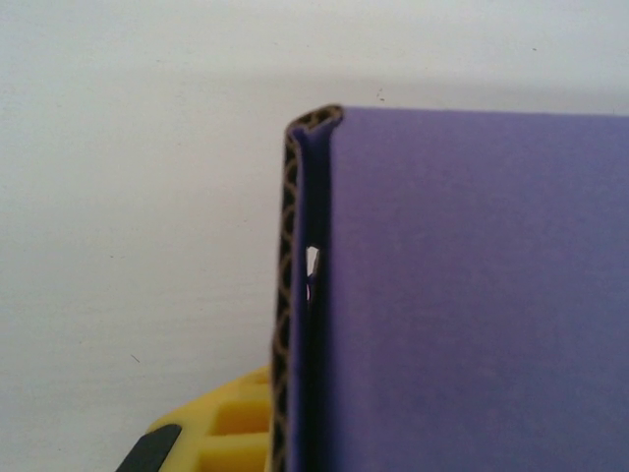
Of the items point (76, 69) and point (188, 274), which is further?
point (76, 69)

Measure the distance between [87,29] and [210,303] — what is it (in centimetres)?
15.4

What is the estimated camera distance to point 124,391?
0.147 meters

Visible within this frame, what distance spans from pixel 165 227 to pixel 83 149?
5.4 cm

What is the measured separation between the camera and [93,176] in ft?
0.561

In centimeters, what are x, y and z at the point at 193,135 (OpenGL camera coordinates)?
(-5.7, 4.8, -18.5)

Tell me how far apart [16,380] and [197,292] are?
72 millimetres

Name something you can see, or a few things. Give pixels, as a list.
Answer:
- side wall (295, 295)

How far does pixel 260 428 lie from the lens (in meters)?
0.073

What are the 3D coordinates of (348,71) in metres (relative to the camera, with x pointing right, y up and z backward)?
(0.021, 0.090, -0.211)

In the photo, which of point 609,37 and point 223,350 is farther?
point 609,37

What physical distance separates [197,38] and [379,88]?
10.1 cm

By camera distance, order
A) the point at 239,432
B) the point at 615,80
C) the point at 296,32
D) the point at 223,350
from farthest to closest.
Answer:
the point at 615,80 > the point at 296,32 > the point at 223,350 > the point at 239,432

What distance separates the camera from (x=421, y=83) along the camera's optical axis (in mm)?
216

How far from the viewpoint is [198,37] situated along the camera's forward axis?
20.2 cm

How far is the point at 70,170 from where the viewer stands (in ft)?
0.558

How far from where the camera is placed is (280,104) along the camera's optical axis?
19.7 cm

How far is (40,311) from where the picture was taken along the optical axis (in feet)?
0.495
